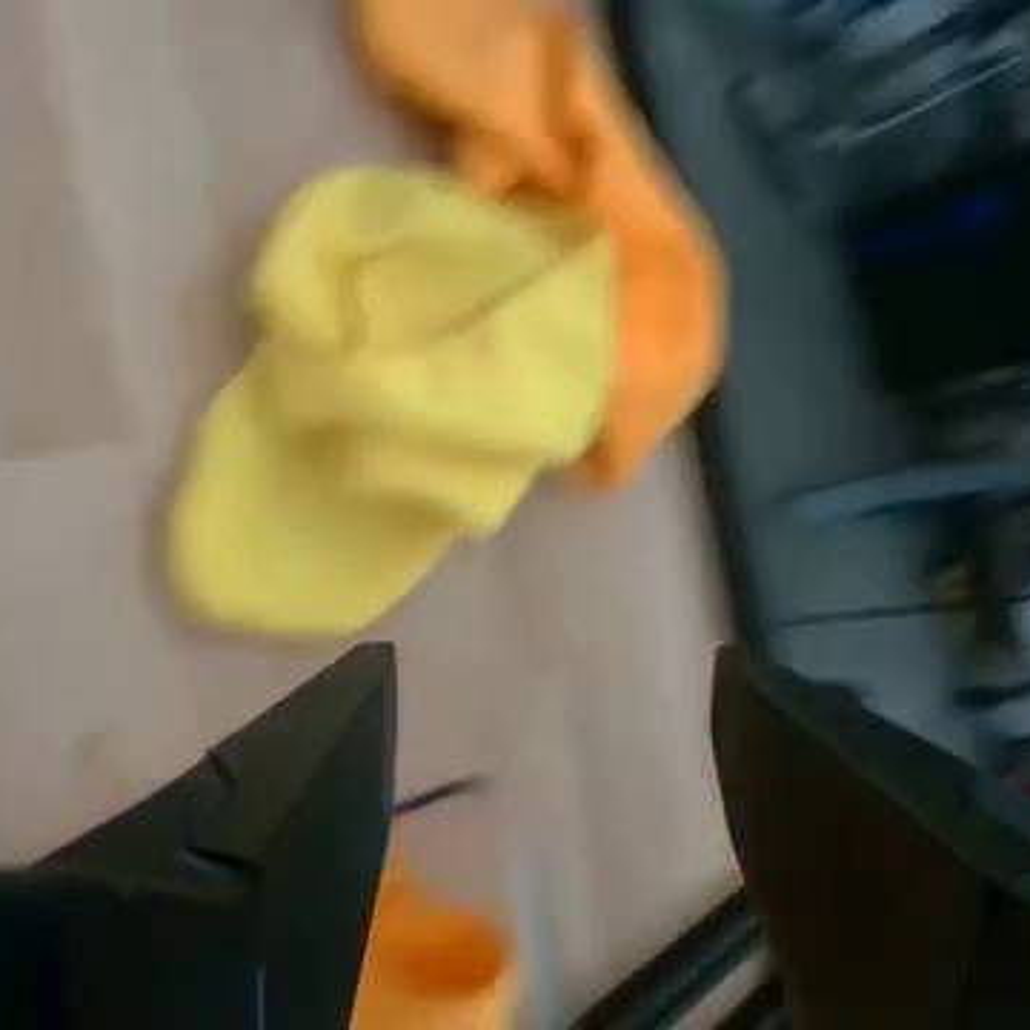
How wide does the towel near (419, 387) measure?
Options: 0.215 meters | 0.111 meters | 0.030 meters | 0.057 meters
0.111 meters

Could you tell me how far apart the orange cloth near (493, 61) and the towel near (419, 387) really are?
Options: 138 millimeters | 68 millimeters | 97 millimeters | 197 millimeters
197 millimeters

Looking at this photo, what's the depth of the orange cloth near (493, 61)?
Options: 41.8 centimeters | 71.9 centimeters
41.8 centimeters

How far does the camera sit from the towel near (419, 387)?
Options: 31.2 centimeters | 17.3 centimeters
31.2 centimeters

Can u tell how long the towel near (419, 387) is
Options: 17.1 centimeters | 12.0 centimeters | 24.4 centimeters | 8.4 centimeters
17.1 centimeters

